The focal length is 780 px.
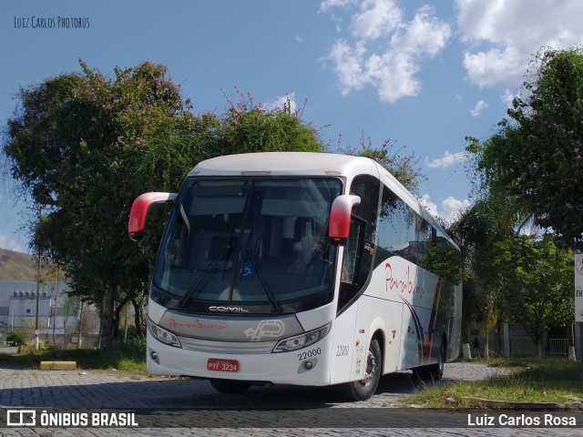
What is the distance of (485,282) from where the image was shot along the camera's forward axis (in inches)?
1383

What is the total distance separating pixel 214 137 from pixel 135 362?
7.23 metres

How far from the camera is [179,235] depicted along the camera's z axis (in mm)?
10781

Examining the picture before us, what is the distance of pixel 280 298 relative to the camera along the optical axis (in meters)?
9.99

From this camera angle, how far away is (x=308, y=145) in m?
21.2

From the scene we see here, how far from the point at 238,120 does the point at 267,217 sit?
10.8 meters

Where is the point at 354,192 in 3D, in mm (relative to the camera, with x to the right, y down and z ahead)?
(904, -371, 11164)

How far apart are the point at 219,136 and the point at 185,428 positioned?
1356 centimetres

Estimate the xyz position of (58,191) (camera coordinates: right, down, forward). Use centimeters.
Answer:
(-790, -91, 2653)

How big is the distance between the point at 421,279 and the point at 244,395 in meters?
4.68

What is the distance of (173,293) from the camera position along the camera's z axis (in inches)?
411

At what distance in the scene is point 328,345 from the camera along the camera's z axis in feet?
32.8

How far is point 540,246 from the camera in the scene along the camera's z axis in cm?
4103

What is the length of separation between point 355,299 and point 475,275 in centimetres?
2539

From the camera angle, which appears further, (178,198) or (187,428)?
(178,198)

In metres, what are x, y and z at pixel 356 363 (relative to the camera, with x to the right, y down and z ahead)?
(0.90, 2.02, 10.85)

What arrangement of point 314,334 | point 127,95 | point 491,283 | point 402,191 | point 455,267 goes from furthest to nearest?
point 491,283, point 127,95, point 455,267, point 402,191, point 314,334

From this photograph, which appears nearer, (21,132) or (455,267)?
(455,267)

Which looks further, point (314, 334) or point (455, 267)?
point (455, 267)

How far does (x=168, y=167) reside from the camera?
21.2m

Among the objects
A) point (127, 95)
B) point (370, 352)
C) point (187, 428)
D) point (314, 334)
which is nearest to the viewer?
point (187, 428)

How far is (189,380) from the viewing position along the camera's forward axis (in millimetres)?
17188

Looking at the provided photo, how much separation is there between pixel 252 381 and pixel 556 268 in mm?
33709
